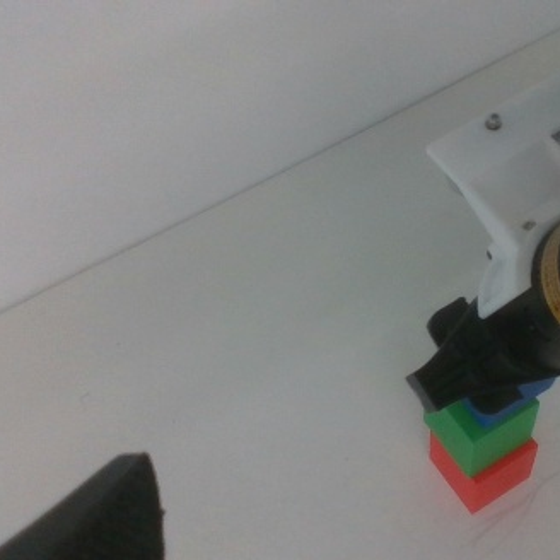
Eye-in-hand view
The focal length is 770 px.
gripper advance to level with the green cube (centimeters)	28.2
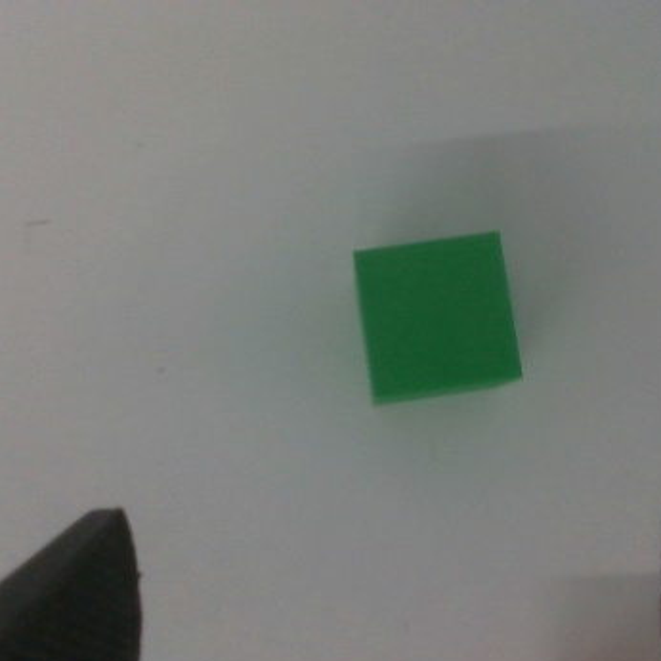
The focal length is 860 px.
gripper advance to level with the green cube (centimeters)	16.4
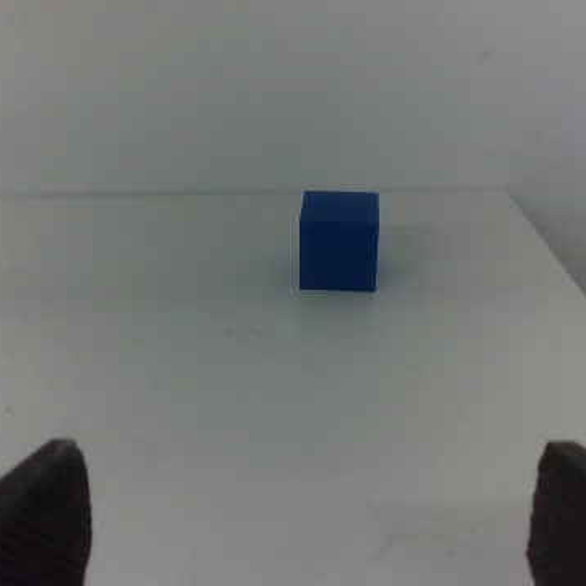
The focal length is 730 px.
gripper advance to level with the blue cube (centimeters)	36.5
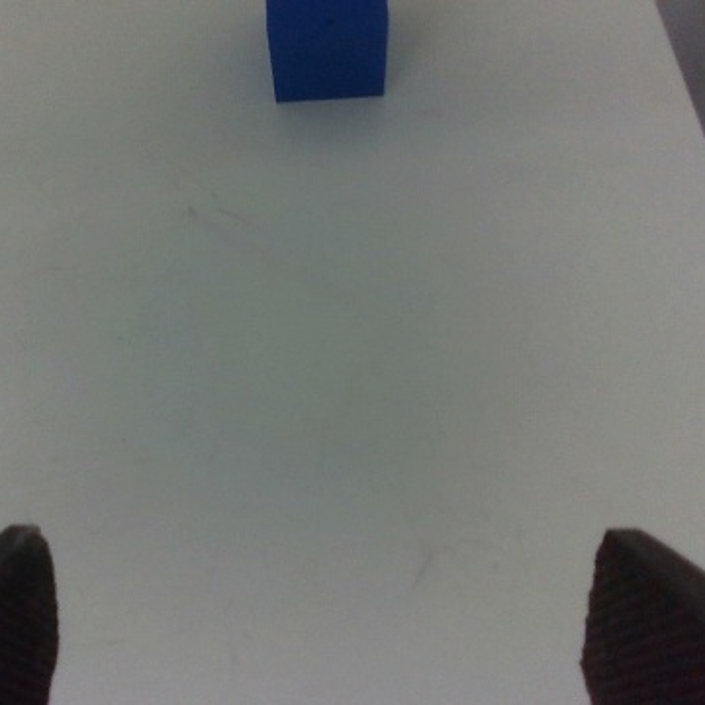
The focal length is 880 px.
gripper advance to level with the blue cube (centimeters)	29.7
